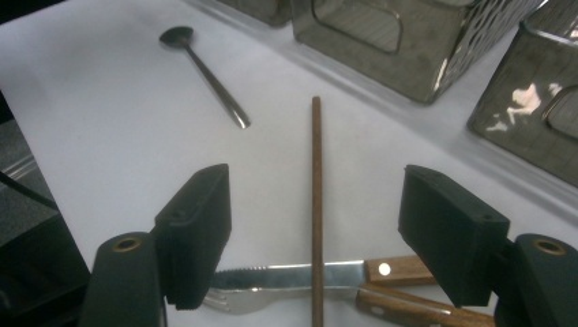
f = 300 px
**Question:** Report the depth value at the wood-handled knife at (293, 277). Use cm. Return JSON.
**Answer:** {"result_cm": 16.1}

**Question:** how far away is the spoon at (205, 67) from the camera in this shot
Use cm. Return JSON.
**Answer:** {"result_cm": 28.0}

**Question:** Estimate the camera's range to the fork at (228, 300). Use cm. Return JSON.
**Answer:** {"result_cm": 15.8}

